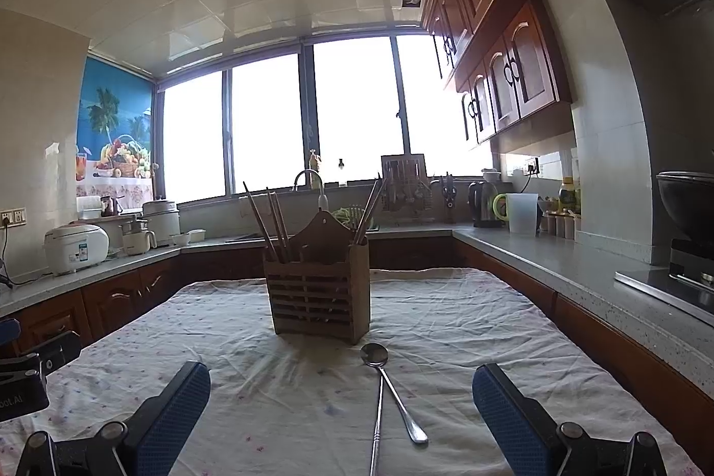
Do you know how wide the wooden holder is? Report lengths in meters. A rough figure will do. I'd estimate 0.16 m.
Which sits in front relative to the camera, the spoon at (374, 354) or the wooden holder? The closer one is the spoon.
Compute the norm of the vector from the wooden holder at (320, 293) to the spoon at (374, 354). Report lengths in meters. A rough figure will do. 0.12 m
